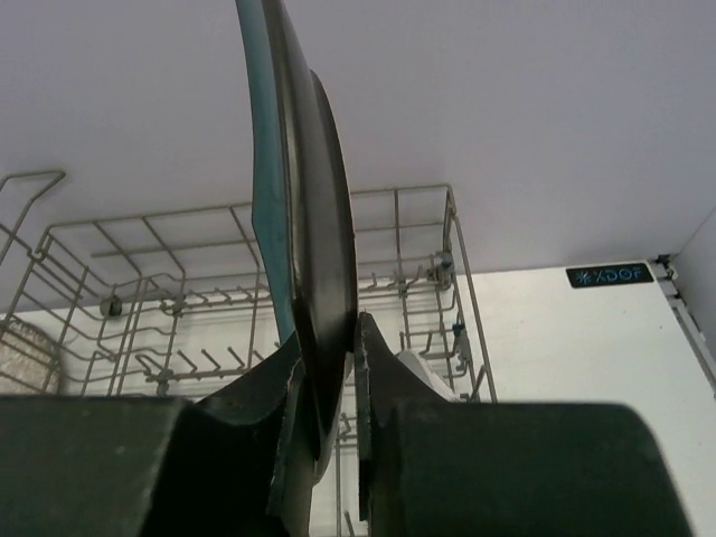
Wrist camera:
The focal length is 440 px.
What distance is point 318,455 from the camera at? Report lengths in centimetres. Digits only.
12.1
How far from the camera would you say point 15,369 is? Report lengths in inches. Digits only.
23.6
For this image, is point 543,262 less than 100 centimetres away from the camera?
yes
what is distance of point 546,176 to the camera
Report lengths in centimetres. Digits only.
49.2
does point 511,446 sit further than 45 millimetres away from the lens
no
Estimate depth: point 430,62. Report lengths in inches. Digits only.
15.0
